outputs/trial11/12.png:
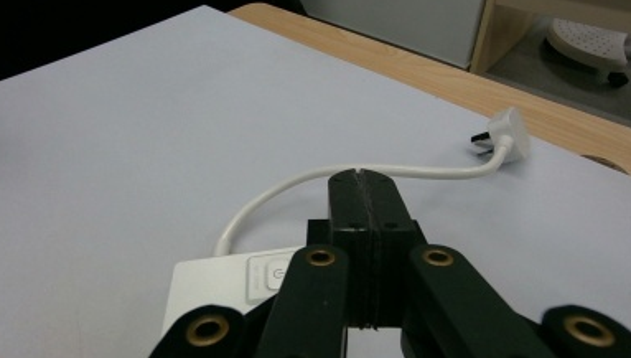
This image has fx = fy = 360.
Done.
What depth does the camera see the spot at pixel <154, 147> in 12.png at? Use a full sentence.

The spot at pixel <154, 147> in 12.png has a depth from the camera of 32.0 centimeters.

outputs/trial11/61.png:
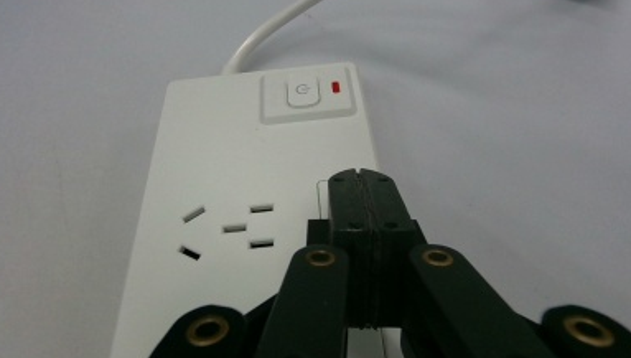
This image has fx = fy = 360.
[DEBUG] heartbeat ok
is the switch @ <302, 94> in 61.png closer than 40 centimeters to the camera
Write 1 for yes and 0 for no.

1

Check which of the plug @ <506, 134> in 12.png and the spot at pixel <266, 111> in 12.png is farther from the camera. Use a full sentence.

In terms of distance to the camera, between the plug @ <506, 134> in 12.png and the spot at pixel <266, 111> in 12.png the larger belongs to the spot at pixel <266, 111> in 12.png.

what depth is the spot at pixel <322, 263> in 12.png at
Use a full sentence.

Measured from the camera, the spot at pixel <322, 263> in 12.png is 6.9 centimeters away.

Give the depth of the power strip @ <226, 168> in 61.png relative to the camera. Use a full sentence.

The range from the camera to the power strip @ <226, 168> in 61.png is 13.1 centimeters.

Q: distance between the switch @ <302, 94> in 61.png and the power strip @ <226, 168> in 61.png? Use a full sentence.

In the real scene, the switch @ <302, 94> in 61.png and the power strip @ <226, 168> in 61.png are separated by 4.3 centimeters, point to point.

